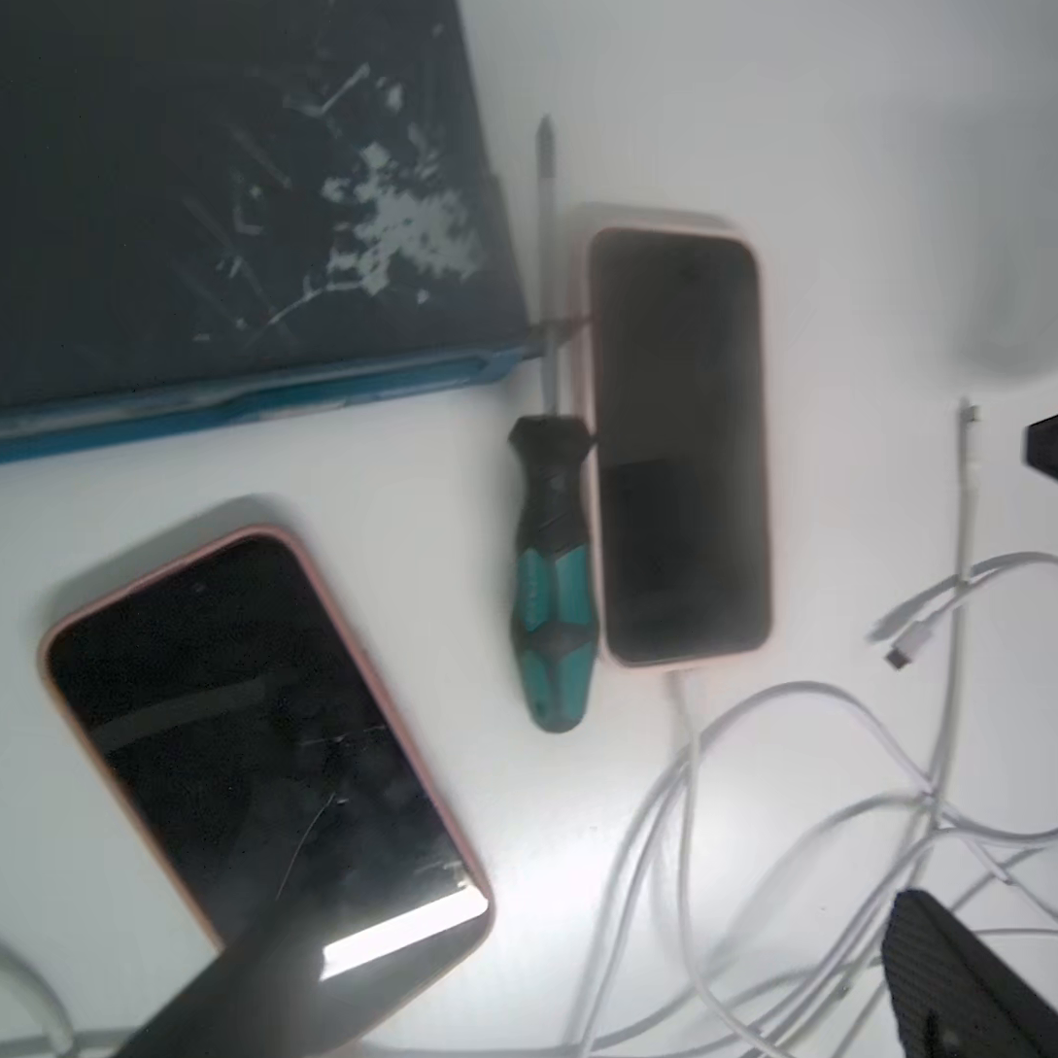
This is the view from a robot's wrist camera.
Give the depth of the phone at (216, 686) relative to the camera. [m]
I'd say 0.195 m.
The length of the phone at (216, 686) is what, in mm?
Somewhere around 151 mm.
